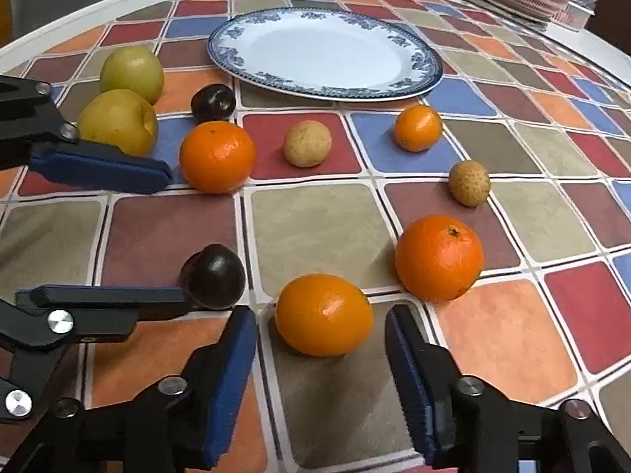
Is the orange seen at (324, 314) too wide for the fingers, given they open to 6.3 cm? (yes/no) no
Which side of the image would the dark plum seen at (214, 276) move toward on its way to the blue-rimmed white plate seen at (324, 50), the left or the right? right
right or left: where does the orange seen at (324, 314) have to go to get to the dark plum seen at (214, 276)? left
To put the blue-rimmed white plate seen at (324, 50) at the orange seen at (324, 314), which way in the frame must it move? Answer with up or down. down
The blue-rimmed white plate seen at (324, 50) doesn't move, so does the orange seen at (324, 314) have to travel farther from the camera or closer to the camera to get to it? farther
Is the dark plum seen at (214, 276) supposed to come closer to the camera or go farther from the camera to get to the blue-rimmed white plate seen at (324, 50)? farther
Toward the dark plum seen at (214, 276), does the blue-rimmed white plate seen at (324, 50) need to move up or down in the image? down
